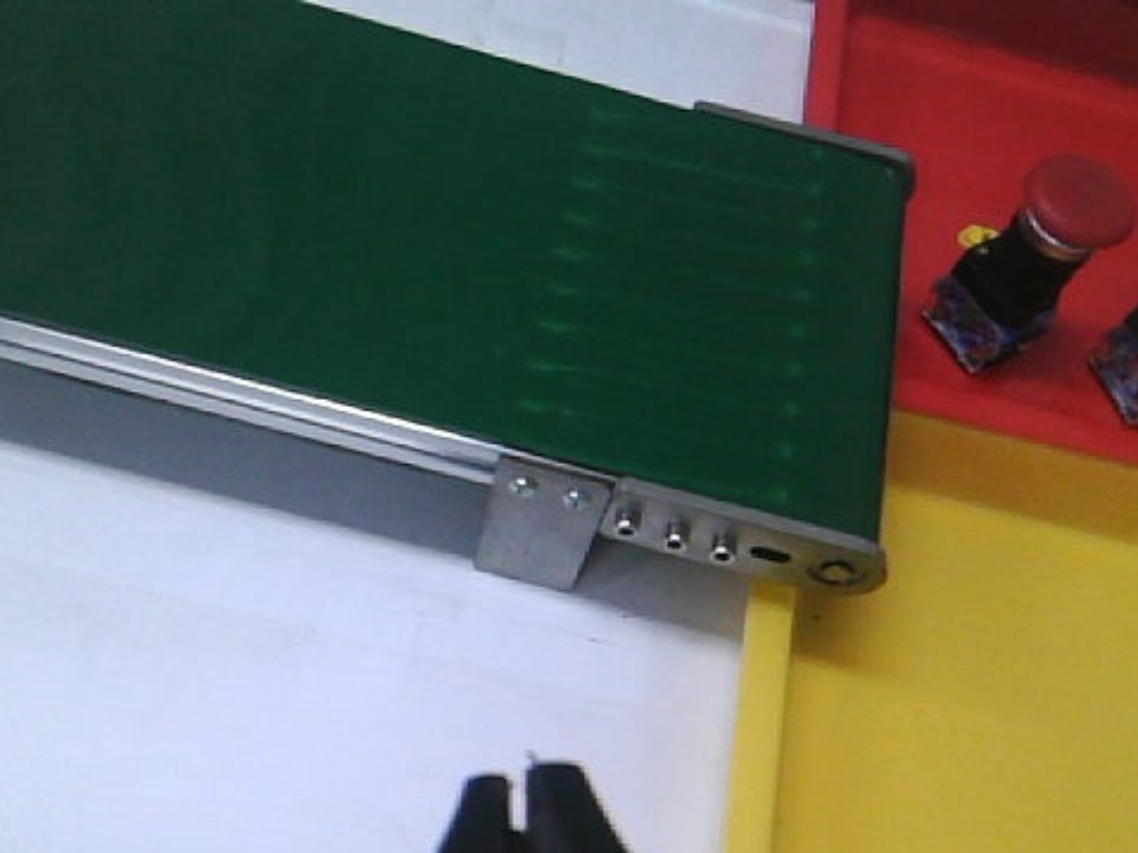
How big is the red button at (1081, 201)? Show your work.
Physical size ≈ 3.5 cm
Opposite edges: (1025, 201), (1132, 201)
Size in pixels = 1132 - 1025 = 107 px
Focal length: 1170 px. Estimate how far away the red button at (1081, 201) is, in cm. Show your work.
Depth = focal length * physical size / size in pixels = 1170 * 3.5 / 107 = 38.3 cm
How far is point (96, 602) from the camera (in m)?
0.361
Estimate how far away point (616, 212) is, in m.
0.370
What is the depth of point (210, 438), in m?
0.393
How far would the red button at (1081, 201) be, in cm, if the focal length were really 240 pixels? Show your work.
Depth = focal length * physical size / size in pixels = 240 * 3.5 / 107 = 7.9 cm
